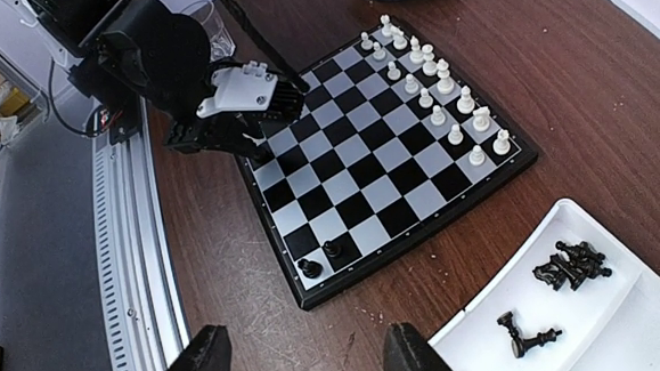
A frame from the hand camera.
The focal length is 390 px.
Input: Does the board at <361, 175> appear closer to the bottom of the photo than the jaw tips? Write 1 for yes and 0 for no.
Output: 0
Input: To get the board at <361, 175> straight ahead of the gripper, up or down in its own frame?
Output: down
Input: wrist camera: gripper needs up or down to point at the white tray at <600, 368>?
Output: down
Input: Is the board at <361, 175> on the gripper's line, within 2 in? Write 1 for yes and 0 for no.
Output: 0
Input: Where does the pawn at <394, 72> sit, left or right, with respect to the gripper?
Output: right
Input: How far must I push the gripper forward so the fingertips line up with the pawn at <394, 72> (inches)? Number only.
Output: 15.1
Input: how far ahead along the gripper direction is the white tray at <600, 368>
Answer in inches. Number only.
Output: 2.4
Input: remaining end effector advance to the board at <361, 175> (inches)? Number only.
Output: 11.4
